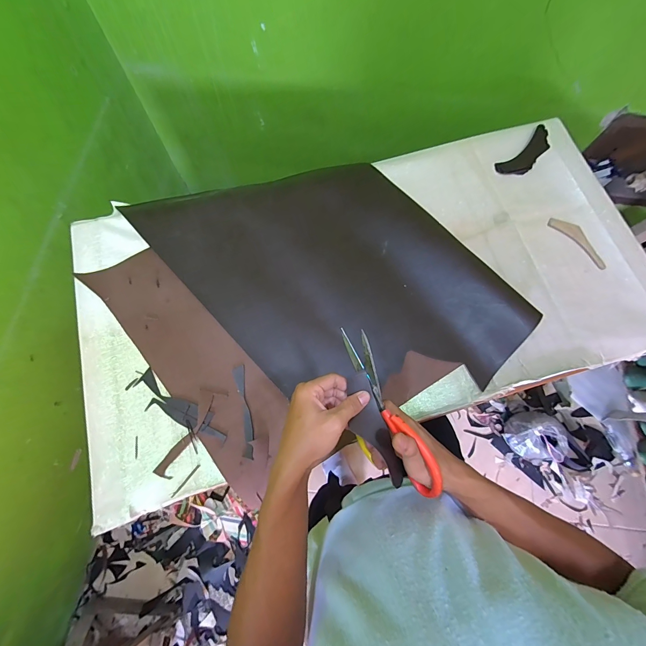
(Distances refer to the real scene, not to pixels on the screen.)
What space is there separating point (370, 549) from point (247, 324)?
439 millimetres

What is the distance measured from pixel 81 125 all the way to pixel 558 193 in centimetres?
126.9

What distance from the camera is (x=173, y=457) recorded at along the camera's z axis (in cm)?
57.4

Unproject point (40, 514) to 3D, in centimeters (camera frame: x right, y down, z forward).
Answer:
(-80.9, 54.6, 91.1)

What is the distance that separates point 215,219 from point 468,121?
38.85 inches

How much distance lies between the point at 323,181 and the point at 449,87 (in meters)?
0.65

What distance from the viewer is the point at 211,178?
1.41 meters

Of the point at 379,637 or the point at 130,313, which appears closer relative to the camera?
the point at 379,637

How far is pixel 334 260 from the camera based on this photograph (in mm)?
685

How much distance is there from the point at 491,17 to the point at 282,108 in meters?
0.65

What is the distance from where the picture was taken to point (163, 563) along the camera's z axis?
1154 mm

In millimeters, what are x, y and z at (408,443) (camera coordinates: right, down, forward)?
(90, 126, 334)

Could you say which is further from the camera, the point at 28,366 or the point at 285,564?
the point at 28,366

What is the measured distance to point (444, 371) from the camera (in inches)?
24.59

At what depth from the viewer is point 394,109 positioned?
1.11 m

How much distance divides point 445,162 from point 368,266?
34.1cm

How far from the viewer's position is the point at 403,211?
0.72 meters

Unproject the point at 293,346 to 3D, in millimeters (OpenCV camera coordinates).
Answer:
(-57, 46, 621)

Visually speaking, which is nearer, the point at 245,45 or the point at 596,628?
the point at 596,628

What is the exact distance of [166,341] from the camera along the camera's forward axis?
0.64 metres

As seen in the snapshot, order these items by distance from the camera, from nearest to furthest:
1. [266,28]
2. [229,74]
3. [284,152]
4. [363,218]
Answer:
[363,218], [266,28], [229,74], [284,152]

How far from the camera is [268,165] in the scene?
1.30 m

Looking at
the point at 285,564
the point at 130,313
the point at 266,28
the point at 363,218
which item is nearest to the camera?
the point at 285,564
